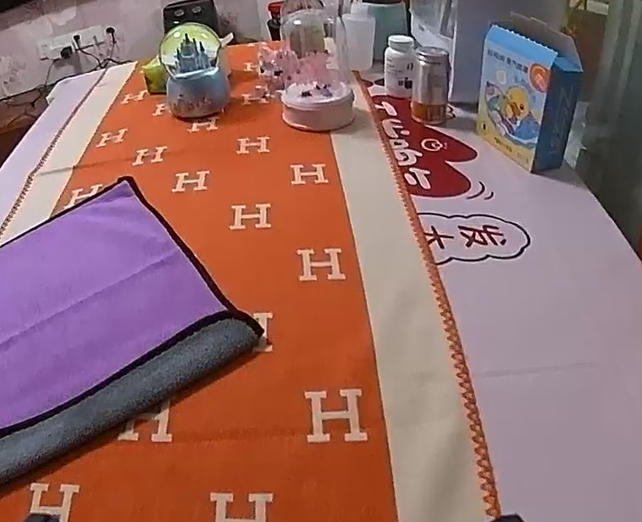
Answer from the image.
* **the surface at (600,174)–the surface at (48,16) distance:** 2.37m
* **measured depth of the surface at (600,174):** 0.84m
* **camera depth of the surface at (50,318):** 0.47m
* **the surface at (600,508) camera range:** 0.31m
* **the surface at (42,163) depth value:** 0.74m
